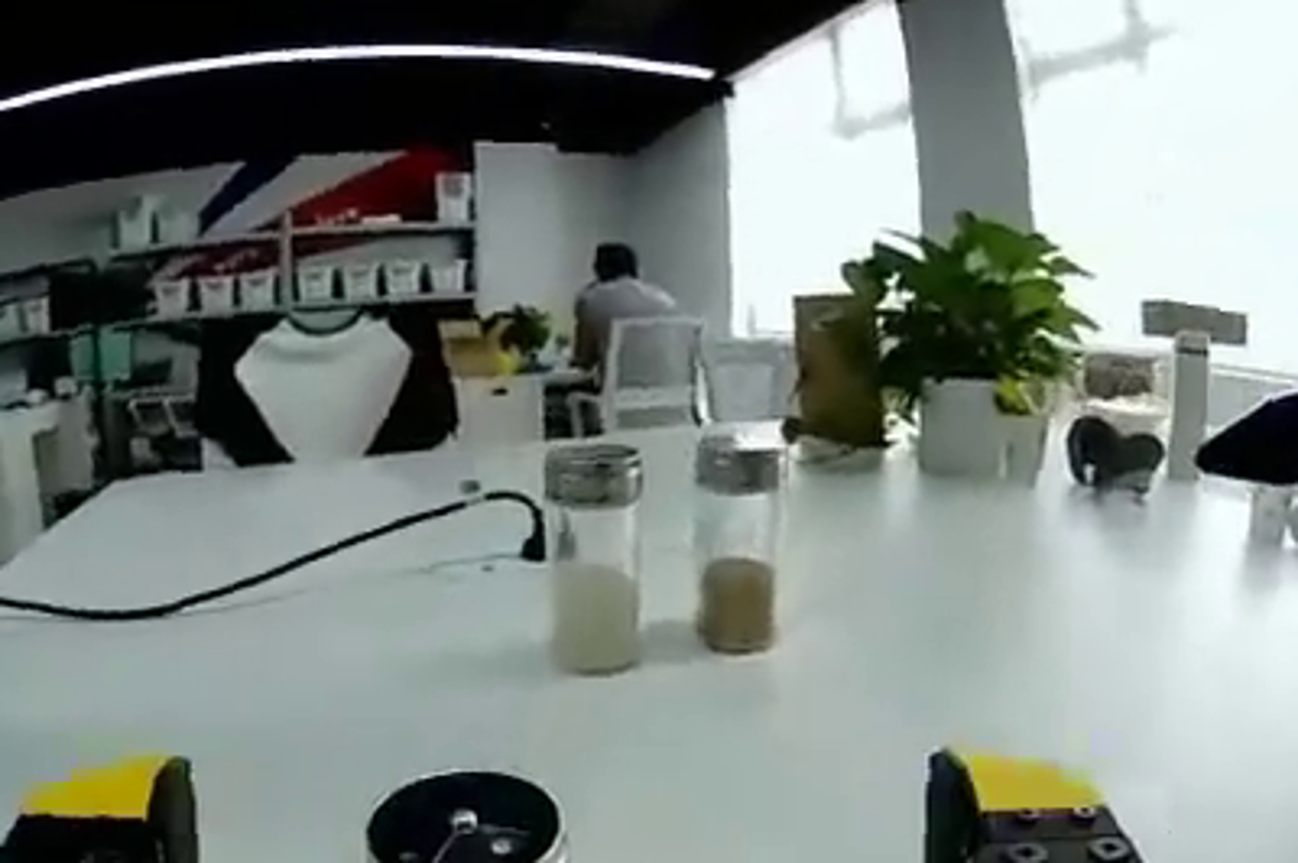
Reading the picture as a north-up map, is the potted plant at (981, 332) further south than the seasoning bottle at (592, 478)? Answer in JSON.
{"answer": "no"}
Swiping on a touchscreen showing this image from the potted plant straight over to the seasoning bottle at (592, 478), would the swipe go left or right? Answer in JSON.
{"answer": "left"}
A scan reads the image's pixels row by row starting from the top. Which does it reach first, the potted plant or the seasoning bottle at (592, 478)? Answer in JSON.
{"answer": "the potted plant"}
Should a rope on the potted plant be pulled rightwards to centre it in the frame? Answer in JSON.
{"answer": "no"}
A robot must accept the correct claim about distance to the camera. Which does it accept: the potted plant is nearer or the seasoning bottle at (592, 478) is nearer? Answer in JSON.
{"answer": "the seasoning bottle is nearer"}
